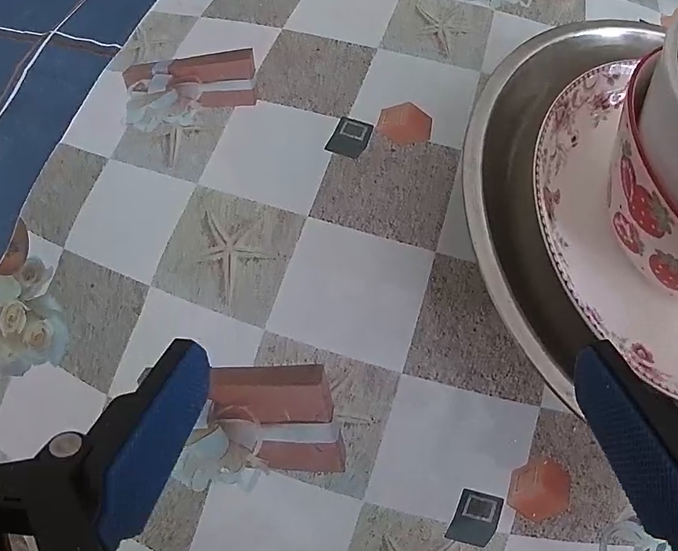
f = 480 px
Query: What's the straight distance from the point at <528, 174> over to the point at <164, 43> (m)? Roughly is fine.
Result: approximately 0.26 metres
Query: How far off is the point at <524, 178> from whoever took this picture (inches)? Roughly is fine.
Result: approximately 7 inches
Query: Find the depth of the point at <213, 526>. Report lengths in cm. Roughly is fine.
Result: approximately 19 centimetres
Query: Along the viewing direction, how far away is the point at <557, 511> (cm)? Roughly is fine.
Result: approximately 18 centimetres
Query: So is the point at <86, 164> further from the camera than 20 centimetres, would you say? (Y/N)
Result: Y
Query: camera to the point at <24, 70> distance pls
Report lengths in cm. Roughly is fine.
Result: approximately 30 centimetres
